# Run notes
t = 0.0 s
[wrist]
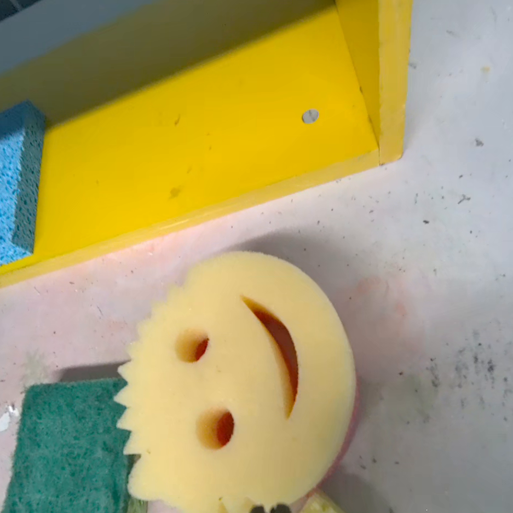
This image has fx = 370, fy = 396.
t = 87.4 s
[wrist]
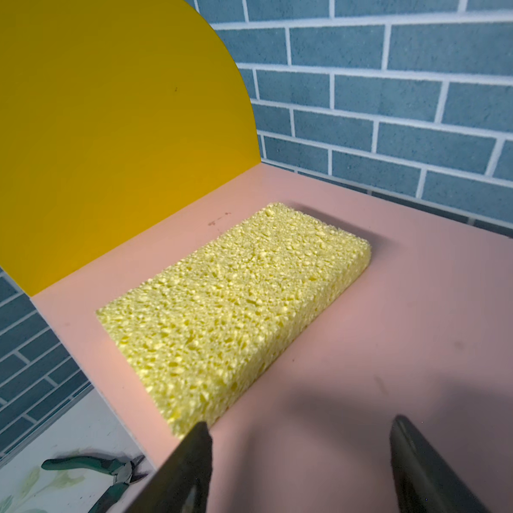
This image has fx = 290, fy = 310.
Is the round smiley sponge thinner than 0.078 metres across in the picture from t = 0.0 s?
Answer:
nope
